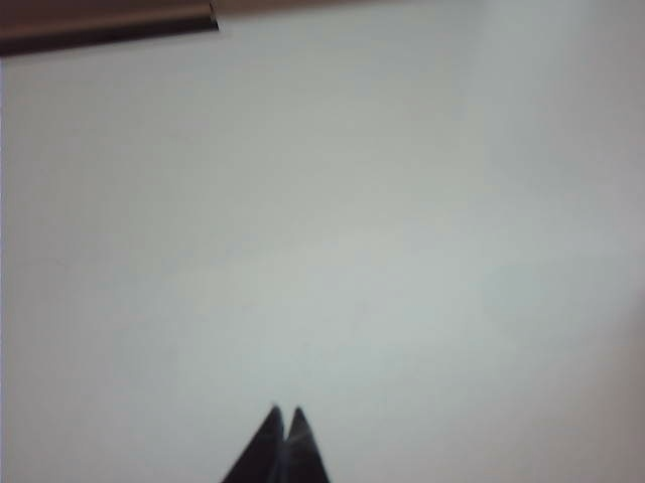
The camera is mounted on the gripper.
For the spot at pixel (555, 109) and the spot at pixel (529, 315), whose distance to the camera is larger?
Answer:
spot at pixel (555, 109)
I need the actual distance from the spot at pixel (53, 134) to the spot at pixel (424, 308), not the on-screen one. [m] Just the number.
Answer:
0.316
How far from the camera would you say the spot at pixel (532, 188) is, in m? Just the number.
Answer:
0.306
Estimate the distance that separates the spot at pixel (259, 320) and the spot at pixel (10, 207). [m] Just the number.
Answer:
0.194
From where this photo was taken, how far away is the spot at pixel (53, 134), in m? Just the number.
Answer:
0.360
the camera and the spot at pixel (424, 308) more than 0.13 m apart? Return a boolean.
Answer:
true
distance from camera to the spot at pixel (10, 207), in m? Just the number.
Answer:
0.299
Distance of the spot at pixel (259, 320) from the lens, in m? Just the number.
Answer:
0.235
